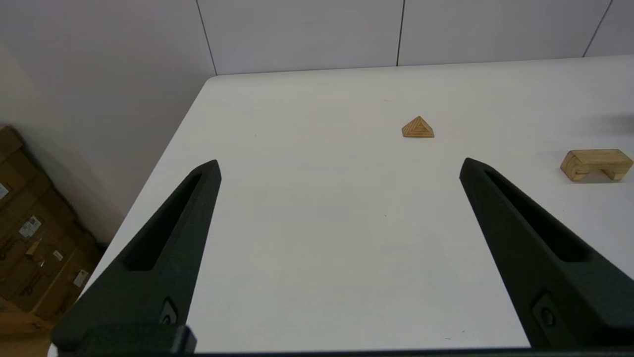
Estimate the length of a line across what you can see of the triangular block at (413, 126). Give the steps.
Real size ~ 4.0 cm
Edge pixels: (403, 126), (430, 126)
Size in pixels = 430 - 403 = 27 px
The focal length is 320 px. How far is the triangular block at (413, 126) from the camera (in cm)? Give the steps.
Depth = focal length * real size / size in pixels = 320 * 4.0 / 27 = 47.4 cm
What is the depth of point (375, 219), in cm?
37.4
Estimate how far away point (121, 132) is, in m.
0.810
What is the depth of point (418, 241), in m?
0.349
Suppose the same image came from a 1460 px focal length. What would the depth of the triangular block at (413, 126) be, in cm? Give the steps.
Depth = focal length * real size / size in pixels = 1460 * 4.0 / 27 = 216.3 cm
